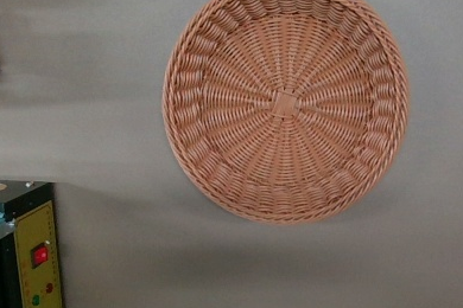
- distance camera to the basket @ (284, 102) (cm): 58.9
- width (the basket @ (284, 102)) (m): 0.289
